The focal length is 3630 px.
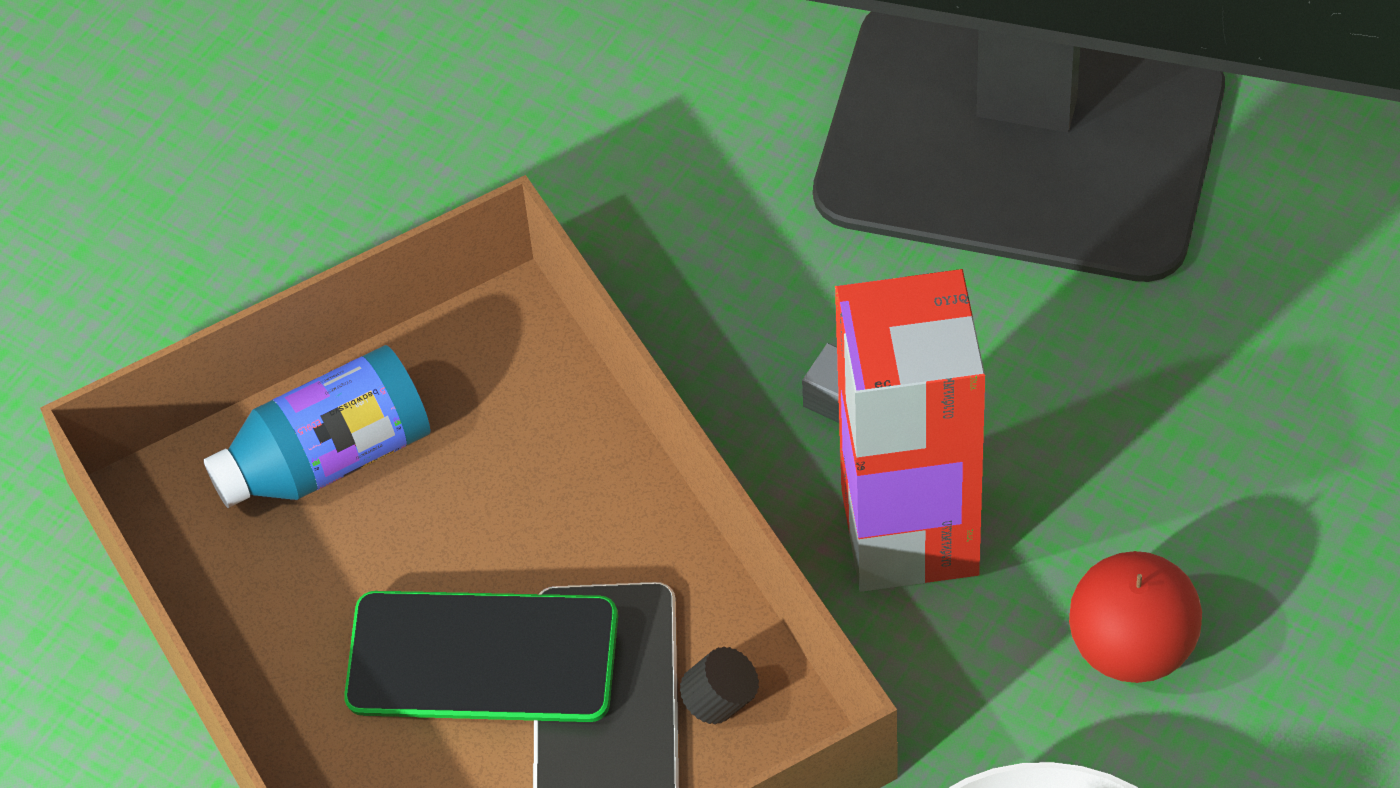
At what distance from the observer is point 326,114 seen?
2.171 m

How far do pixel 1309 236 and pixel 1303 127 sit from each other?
0.079 metres

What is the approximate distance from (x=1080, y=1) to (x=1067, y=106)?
0.108m

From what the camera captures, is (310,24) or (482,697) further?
(310,24)

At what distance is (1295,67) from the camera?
2007mm

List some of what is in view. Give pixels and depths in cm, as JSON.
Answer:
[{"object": "phone", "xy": [482, 656], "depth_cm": 193.3}, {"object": "bottle", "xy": [322, 431], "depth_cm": 197.9}]

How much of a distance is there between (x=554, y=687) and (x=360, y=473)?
0.189m

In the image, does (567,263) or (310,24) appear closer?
(567,263)

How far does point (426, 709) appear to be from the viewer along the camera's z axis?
192.5 centimetres

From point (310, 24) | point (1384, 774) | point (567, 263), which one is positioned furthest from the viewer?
point (310, 24)

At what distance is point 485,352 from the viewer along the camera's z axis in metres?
2.065

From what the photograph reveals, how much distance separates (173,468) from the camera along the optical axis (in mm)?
2032

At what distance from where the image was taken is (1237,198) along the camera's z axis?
2103 mm

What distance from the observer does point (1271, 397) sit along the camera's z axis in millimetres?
2026

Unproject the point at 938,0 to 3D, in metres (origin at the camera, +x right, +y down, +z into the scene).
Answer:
(0.134, -0.221, 2.039)

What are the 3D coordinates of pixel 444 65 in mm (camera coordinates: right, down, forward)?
(-154, -198, 2187)

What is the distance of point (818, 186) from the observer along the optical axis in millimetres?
2111

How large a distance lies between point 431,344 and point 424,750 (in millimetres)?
261
